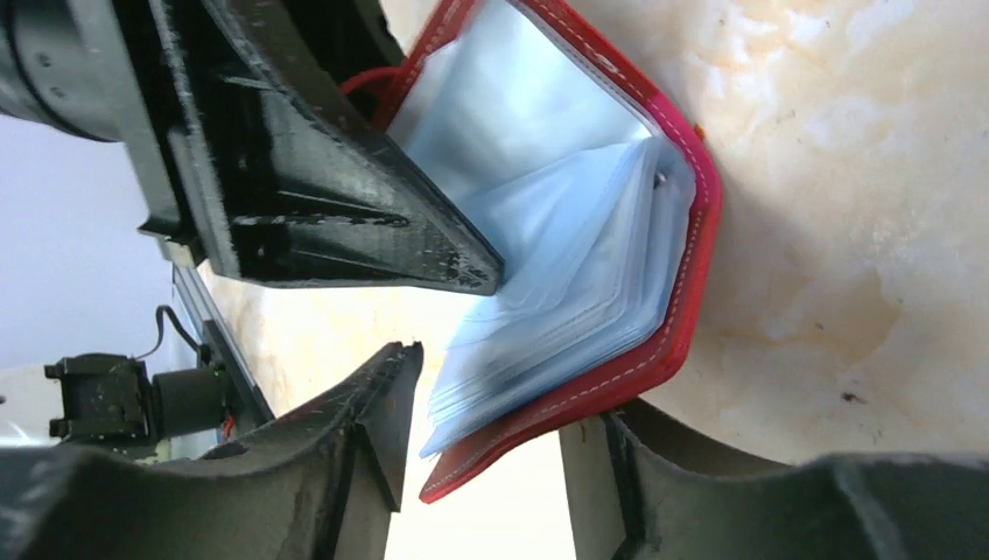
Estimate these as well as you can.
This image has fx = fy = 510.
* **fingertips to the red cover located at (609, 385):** 5.4 cm
